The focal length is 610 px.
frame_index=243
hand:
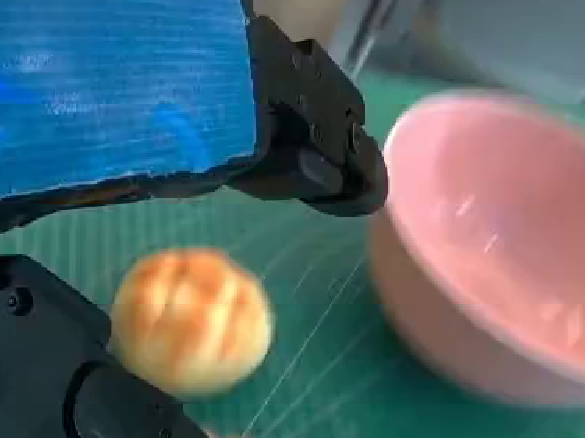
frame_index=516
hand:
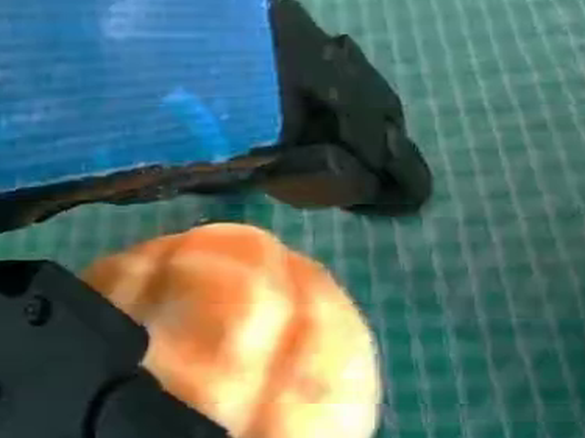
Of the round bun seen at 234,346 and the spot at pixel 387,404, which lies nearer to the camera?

Looking at the round bun seen at 234,346 and the spot at pixel 387,404, the camera sits closer to the round bun seen at 234,346.

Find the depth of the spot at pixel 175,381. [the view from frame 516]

The spot at pixel 175,381 has a depth from the camera of 116 millimetres.

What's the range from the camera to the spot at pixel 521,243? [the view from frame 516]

The distance between the lens and the spot at pixel 521,243 is 190 millimetres.

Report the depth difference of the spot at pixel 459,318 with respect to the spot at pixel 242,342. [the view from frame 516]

The front-to-back separation from the spot at pixel 242,342 back to the spot at pixel 459,318 is 53 millimetres.

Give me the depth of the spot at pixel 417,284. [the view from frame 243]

The camera's distance to the spot at pixel 417,284 comes out to 287 millimetres.

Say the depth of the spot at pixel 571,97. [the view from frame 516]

The spot at pixel 571,97 appears at a camera distance of 225 millimetres.

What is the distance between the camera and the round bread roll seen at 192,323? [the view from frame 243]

The camera depth at the round bread roll seen at 192,323 is 276 millimetres.

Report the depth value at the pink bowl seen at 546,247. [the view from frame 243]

Relative to the camera, the pink bowl seen at 546,247 sits at a depth of 416 millimetres.

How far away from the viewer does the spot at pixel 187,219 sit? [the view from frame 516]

The picture puts the spot at pixel 187,219 at a depth of 201 millimetres.

